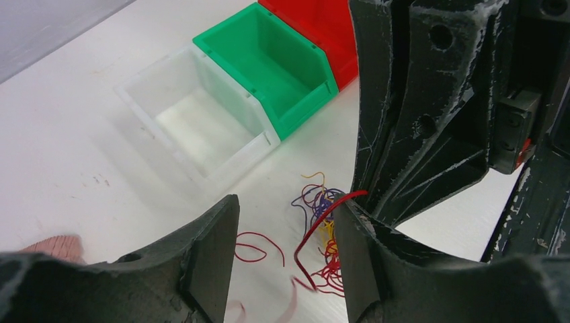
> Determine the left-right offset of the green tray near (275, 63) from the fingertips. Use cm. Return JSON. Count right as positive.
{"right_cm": -1.8}
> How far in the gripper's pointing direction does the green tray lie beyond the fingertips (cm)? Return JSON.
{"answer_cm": 35.3}
